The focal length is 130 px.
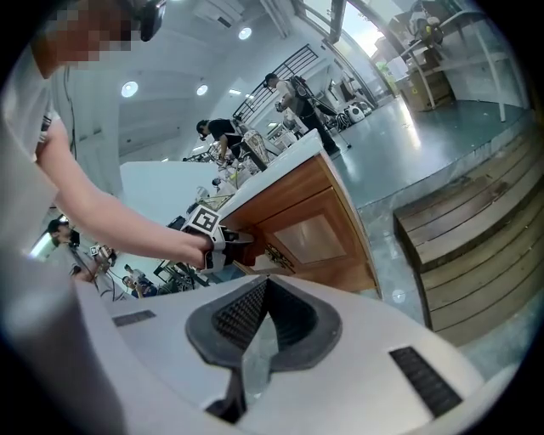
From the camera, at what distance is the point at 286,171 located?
25.3cm

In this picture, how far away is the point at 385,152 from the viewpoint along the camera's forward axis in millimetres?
840

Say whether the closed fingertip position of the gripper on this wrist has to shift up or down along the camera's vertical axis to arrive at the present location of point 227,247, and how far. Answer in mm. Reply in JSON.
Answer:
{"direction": "down", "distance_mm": 36}

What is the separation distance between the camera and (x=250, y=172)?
0.944 m

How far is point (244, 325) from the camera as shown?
6.9 centimetres

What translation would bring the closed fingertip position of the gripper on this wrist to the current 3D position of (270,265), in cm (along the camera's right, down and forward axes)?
(0.4, 15.8, 40.4)

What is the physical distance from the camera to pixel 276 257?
455mm

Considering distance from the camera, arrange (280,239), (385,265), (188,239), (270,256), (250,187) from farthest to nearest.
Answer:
(385,265) > (270,256) > (280,239) > (250,187) > (188,239)

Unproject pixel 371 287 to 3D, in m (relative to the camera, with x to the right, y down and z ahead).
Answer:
(0.447, 0.328, 0.445)

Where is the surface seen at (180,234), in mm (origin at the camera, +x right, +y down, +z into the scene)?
(-201, 43, 248)

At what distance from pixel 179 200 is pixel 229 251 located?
3986 mm

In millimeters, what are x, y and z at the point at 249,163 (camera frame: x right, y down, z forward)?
(-162, -379, 907)

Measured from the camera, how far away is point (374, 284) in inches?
16.76

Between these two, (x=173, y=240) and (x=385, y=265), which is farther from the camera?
(x=385, y=265)

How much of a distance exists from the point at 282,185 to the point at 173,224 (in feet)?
10.987

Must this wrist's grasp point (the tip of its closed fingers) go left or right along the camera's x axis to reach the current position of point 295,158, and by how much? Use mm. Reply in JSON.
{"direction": "right", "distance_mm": 53}

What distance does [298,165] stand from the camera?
239mm

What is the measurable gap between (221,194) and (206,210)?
158.1cm

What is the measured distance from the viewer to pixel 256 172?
96.0 centimetres

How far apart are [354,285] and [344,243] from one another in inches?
12.15

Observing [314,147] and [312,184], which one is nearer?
[314,147]

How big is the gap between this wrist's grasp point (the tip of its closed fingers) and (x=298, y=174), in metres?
0.210

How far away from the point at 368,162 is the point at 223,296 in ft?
4.328

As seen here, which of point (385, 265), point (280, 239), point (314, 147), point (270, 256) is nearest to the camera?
point (314, 147)

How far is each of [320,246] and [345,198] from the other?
0.172 m

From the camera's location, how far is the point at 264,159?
1032mm

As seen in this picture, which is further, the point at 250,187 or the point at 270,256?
the point at 270,256
